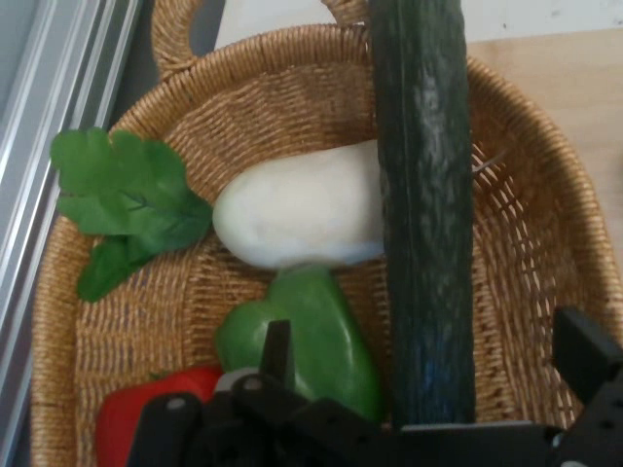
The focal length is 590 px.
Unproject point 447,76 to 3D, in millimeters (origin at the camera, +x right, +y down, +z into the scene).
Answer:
(53, -62, 233)

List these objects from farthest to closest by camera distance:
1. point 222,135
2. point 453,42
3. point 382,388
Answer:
1. point 222,135
2. point 382,388
3. point 453,42

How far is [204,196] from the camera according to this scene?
0.334 metres

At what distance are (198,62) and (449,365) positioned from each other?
0.183m

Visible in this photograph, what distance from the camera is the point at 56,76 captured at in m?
0.461

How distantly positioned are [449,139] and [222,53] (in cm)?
12.3

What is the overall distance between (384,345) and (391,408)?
0.136 feet

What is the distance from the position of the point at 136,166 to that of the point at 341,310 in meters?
0.129

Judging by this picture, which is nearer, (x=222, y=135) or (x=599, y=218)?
(x=599, y=218)

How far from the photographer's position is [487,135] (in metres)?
0.279

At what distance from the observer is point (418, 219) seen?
23.7cm

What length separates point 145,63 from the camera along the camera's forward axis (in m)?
0.507

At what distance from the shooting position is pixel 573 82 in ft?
1.058

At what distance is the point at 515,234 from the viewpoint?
0.956 feet

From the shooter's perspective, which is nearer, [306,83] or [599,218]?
[599,218]

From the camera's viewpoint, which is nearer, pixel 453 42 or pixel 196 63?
pixel 453 42

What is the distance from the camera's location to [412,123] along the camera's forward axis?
0.770ft

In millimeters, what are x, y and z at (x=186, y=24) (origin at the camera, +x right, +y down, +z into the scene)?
(-57, -95, 271)

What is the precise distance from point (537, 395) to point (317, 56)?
0.196m

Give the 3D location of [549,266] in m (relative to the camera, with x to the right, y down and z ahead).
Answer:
(0.109, 0.015, 0.272)

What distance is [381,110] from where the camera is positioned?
0.247 meters

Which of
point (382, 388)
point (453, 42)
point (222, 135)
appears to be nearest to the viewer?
point (453, 42)

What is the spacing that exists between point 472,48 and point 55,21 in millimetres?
326
